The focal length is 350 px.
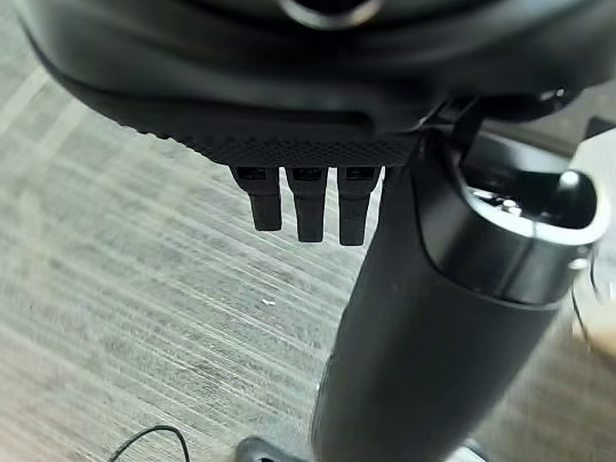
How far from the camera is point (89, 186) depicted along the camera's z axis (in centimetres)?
66.7

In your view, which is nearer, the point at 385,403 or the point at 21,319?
the point at 385,403

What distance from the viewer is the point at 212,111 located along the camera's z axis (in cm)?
6.2

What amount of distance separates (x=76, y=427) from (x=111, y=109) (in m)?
0.705

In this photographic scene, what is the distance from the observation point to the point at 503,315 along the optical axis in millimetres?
59

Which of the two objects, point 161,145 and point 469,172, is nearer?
point 469,172

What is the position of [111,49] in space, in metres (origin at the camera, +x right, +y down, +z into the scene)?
(-0.028, -0.026, 0.053)

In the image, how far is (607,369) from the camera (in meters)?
0.516

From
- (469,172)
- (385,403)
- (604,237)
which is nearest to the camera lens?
(469,172)

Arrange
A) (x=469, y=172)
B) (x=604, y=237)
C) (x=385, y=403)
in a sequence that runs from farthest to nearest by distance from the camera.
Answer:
(x=604, y=237) > (x=385, y=403) > (x=469, y=172)

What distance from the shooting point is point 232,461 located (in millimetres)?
551

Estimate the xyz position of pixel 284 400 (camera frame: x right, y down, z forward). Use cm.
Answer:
(-3.7, 27.0, 56.0)

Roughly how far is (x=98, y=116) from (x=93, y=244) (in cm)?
25.0

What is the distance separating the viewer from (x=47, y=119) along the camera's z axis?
27.81 inches

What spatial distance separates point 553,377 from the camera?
1.713 ft

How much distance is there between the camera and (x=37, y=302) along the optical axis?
2.072ft

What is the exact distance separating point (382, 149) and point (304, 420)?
1.859ft

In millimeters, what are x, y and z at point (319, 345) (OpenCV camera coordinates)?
(20, 188, 569)

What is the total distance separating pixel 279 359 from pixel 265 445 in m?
0.124

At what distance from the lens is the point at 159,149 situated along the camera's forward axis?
0.672 meters

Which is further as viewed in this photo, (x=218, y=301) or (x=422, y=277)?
(x=218, y=301)

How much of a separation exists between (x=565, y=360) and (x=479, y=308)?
0.633 m

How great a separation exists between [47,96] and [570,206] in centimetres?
90.1
